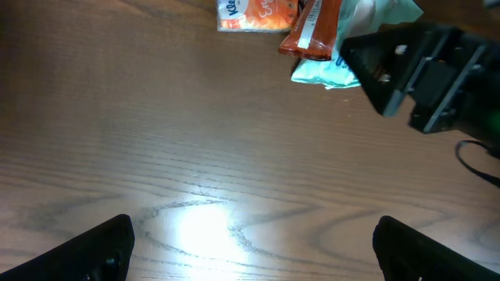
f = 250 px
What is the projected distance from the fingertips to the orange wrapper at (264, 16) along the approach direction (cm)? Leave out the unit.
17.7
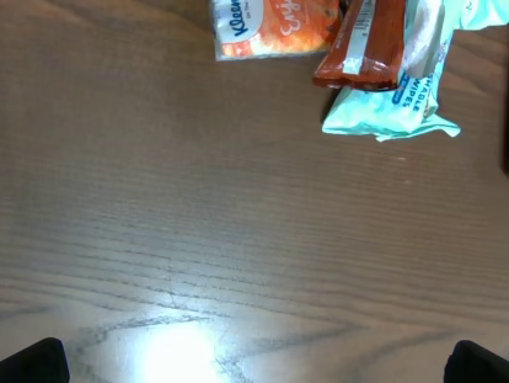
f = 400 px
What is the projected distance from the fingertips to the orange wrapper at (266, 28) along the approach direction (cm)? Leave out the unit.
17.5
